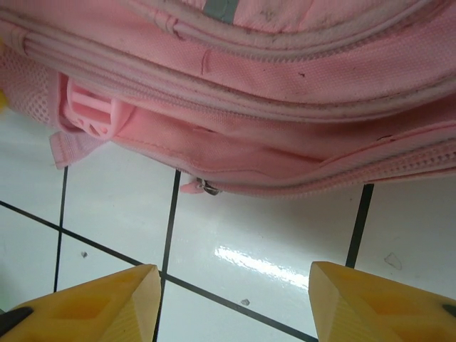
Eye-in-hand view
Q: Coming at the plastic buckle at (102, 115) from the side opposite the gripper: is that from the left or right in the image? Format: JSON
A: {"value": "left"}
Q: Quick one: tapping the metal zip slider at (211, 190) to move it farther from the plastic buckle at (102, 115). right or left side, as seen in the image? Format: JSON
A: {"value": "left"}
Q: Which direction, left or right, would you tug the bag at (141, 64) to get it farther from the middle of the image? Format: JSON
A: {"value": "left"}
